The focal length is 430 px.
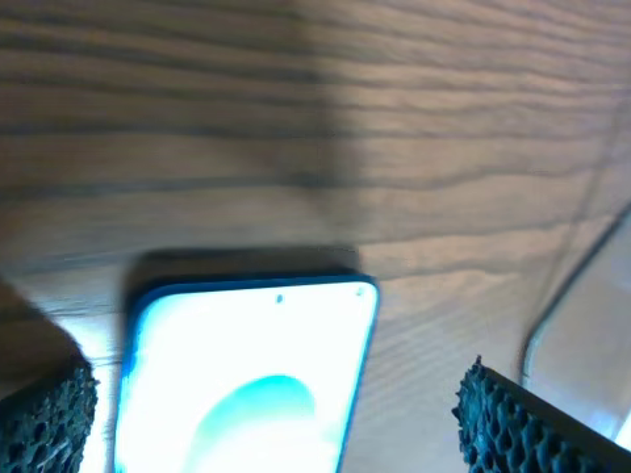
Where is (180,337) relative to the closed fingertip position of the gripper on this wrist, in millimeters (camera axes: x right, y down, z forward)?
(-22, -11, 1)

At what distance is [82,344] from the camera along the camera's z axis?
0.292 ft

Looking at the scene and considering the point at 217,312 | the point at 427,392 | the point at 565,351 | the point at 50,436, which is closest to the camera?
the point at 50,436

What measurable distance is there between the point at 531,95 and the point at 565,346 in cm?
18.3

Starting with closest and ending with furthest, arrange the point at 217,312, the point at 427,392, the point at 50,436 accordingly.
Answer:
the point at 50,436, the point at 217,312, the point at 427,392

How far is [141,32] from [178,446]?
0.096 metres

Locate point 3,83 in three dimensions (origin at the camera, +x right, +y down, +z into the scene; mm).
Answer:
(-54, -26, 68)

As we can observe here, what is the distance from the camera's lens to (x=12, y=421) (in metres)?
0.064

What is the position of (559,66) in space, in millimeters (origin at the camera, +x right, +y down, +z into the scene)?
(98, -69, 181)

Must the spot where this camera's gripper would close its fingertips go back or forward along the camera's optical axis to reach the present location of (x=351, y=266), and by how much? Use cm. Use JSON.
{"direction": "forward", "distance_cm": 4.2}

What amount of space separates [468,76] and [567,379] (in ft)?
0.818

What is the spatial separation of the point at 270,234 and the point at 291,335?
28 millimetres

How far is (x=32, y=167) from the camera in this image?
0.074 meters

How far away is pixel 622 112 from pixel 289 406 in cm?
22.8

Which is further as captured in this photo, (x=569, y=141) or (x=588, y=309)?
(x=588, y=309)

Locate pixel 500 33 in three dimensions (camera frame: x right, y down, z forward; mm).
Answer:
(62, -69, 150)

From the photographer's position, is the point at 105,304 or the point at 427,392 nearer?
the point at 105,304

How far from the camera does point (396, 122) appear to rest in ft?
0.429

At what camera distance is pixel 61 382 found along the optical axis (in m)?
0.079

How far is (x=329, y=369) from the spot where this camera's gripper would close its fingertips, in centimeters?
3.8

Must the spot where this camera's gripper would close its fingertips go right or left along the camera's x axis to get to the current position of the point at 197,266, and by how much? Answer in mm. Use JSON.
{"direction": "left", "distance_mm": 19}

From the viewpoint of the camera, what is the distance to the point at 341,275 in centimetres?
13.5

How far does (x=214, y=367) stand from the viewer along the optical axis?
0.104 metres

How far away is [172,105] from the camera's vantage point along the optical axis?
8.8 centimetres

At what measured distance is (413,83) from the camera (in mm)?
131

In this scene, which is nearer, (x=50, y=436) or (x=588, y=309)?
(x=50, y=436)

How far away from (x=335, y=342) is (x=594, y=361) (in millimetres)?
292
